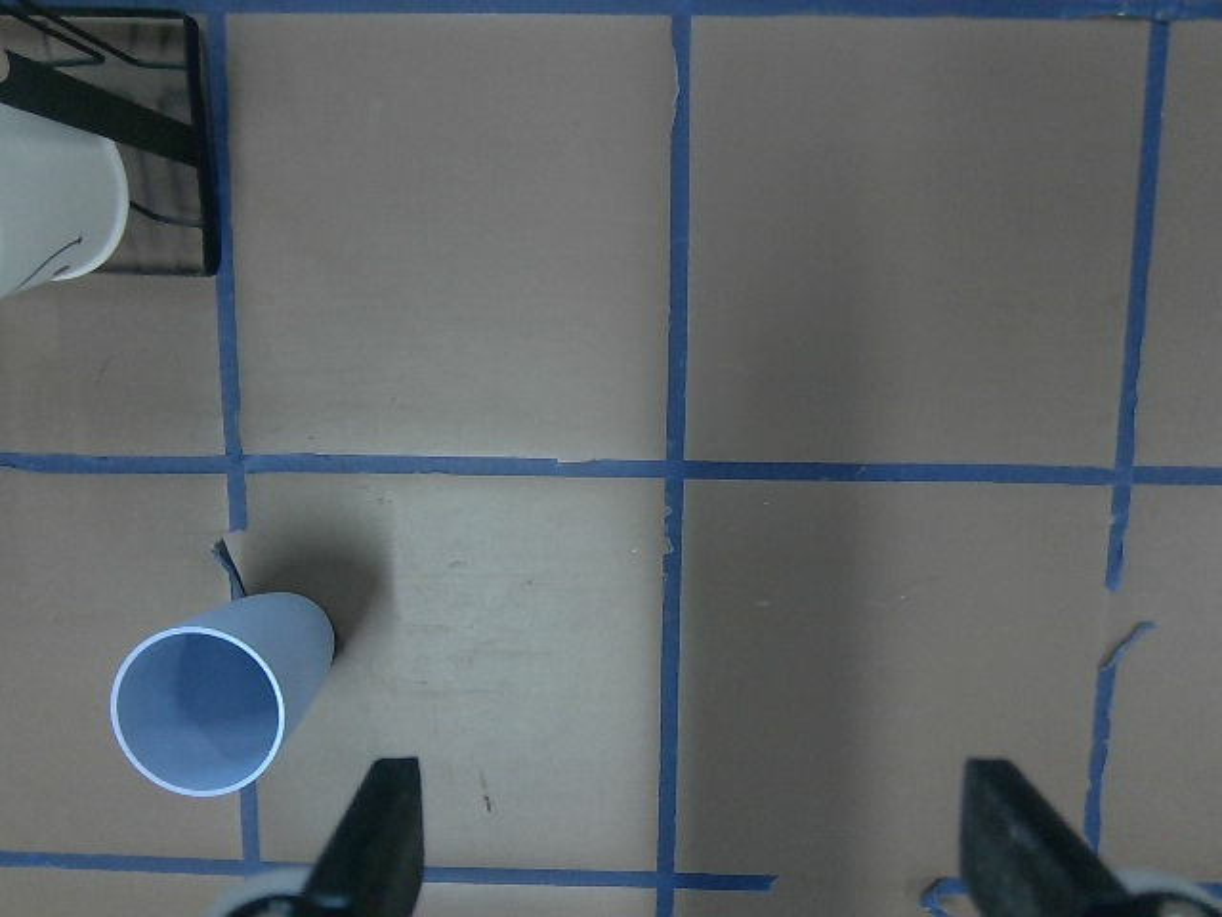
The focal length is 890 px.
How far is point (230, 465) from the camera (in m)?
0.484
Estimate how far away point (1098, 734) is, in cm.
49.1
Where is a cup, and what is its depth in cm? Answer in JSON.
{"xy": [210, 696], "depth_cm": 45.9}
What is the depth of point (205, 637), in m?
0.461
